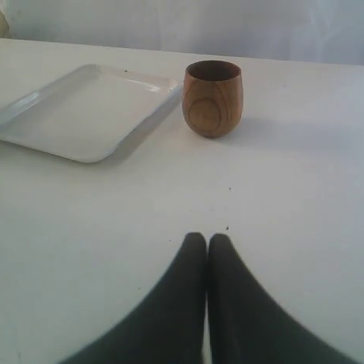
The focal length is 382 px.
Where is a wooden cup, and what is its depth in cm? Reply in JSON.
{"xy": [212, 97], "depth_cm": 44.3}
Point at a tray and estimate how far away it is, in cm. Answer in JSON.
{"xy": [80, 113], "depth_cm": 53.1}
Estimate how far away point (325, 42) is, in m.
0.73
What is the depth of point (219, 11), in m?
0.73
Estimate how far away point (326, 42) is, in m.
0.73
